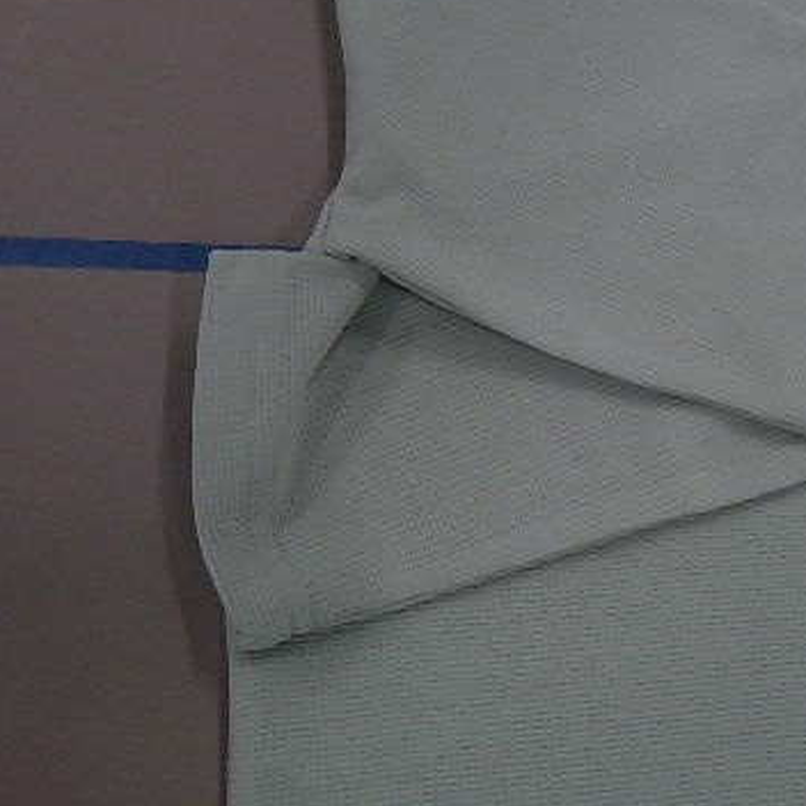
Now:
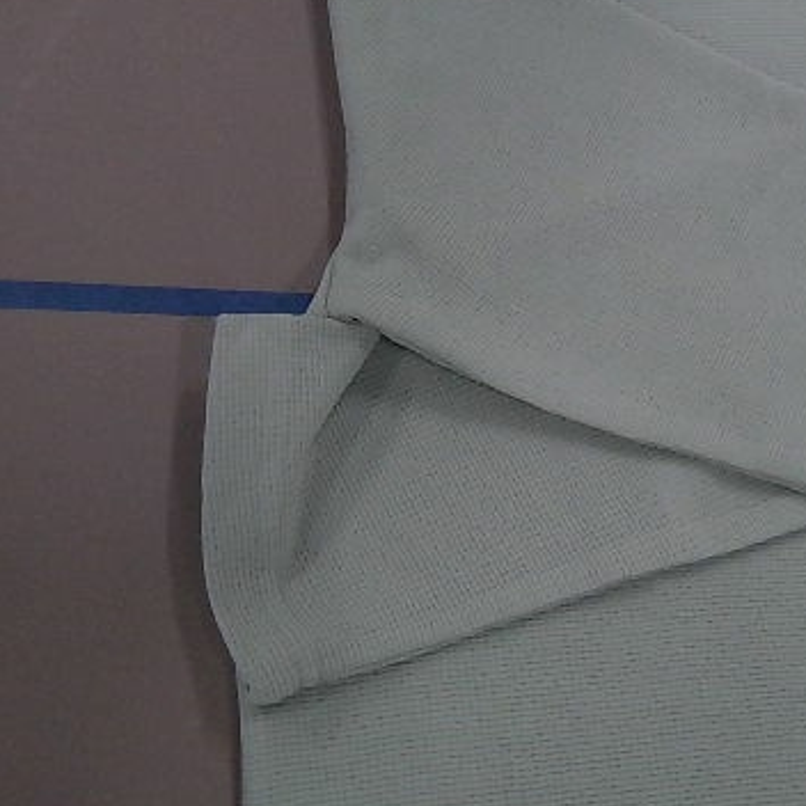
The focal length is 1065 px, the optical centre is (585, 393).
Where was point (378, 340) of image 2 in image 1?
[377, 280]
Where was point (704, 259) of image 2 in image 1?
[715, 201]
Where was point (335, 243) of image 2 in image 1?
[334, 184]
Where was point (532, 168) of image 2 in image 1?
[537, 107]
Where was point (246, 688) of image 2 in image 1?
[235, 633]
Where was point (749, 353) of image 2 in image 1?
[761, 298]
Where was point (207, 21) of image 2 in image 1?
out of view
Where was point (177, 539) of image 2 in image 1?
[169, 483]
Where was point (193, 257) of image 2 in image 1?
[187, 197]
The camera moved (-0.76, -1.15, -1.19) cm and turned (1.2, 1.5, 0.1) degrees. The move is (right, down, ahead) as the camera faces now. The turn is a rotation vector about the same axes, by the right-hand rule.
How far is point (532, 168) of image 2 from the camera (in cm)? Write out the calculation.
In image 1: (537, 107)
Lens distortion: small
With the camera's turn undone = (537, 107) rotated by (-1.2, -1.5, -0.1) degrees = (509, 130)
Disparity in y = 130 − 168 = -38 px
Pixels from centre = 130 − 393 = -263 px
Depth = (focal length × move down − pixels from centre × move ahead) ÷ disparity = (1065 × (-1.15) − (-263) × (-1.19)) ÷ (-38) = (-1224.75 − 312.97) ÷ (-38) = -1537.72 ÷ (-38) = 40.5 cm
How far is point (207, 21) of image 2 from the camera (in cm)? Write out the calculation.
In image 1: out of view, so can't triangulate
Estimated depth ≈ 39.5 cm
